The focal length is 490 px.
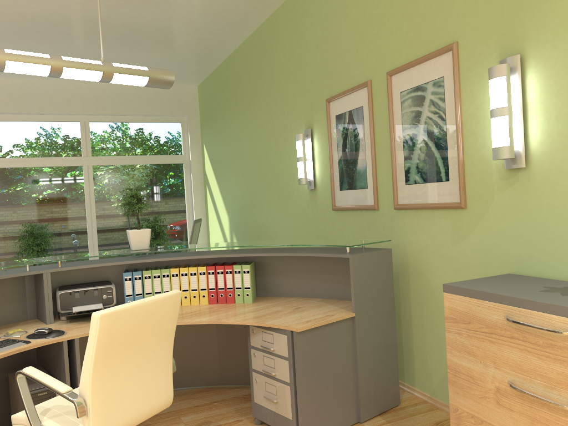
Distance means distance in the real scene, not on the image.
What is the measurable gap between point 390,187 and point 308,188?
1.27m

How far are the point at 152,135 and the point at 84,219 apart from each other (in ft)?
5.81

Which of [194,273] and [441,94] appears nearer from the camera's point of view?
[441,94]

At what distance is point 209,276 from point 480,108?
2.15m

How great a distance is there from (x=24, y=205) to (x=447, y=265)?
6.65 m

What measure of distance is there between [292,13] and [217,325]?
314cm

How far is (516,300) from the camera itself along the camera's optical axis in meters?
2.08

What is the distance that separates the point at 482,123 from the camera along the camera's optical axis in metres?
2.80

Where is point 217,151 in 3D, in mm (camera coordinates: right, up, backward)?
(-1026, 948, -7611)

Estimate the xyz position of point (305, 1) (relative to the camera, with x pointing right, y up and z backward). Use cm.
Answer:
(20, 201, -466)

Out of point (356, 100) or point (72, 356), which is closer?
point (72, 356)

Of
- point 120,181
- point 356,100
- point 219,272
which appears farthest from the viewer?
point 120,181

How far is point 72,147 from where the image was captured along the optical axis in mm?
7774

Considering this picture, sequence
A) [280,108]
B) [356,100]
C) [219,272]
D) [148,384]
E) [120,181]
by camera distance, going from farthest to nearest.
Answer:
[120,181] → [280,108] → [356,100] → [219,272] → [148,384]

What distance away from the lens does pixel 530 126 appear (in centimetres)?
252

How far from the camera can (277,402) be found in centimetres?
300

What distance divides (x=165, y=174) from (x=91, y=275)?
480 centimetres

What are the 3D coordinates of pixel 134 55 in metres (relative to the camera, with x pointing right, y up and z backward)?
(-1.99, 2.10, -6.54)

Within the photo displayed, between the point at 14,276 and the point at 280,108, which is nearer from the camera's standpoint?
the point at 14,276

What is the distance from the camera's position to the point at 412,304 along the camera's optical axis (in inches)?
137

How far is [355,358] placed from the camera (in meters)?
3.12

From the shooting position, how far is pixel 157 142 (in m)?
8.30

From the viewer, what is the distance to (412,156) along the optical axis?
3377mm
